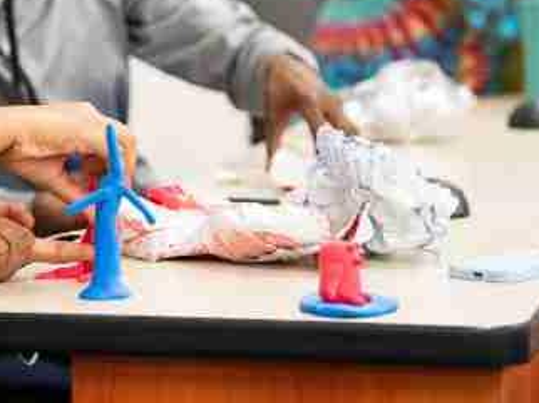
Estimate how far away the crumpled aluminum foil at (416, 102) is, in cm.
239.1
